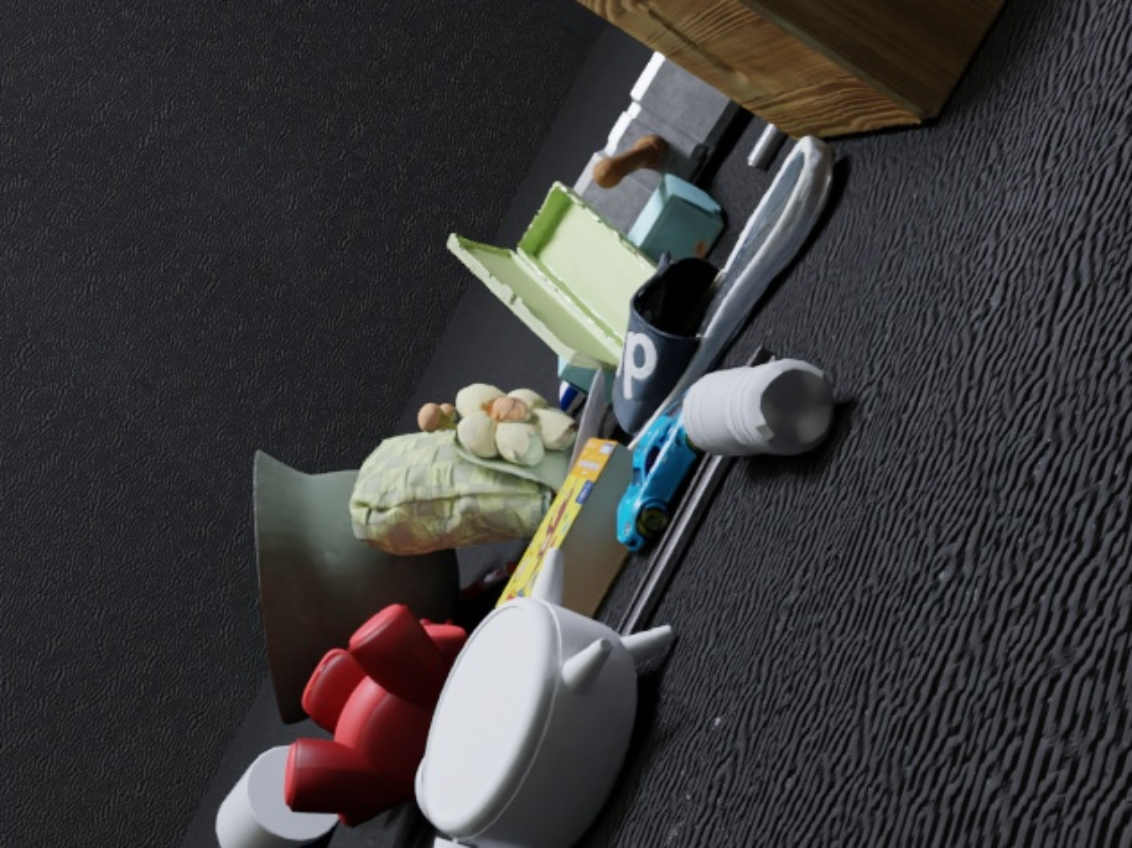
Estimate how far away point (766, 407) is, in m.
0.794
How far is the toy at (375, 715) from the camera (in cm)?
117.3
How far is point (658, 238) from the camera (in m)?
1.266
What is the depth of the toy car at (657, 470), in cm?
96.5
